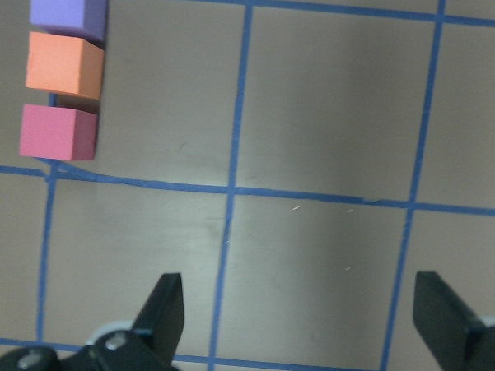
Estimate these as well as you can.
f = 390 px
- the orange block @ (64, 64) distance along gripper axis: 300 mm
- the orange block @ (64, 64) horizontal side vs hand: left
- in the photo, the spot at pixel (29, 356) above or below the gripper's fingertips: below
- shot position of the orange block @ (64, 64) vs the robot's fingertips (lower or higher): higher
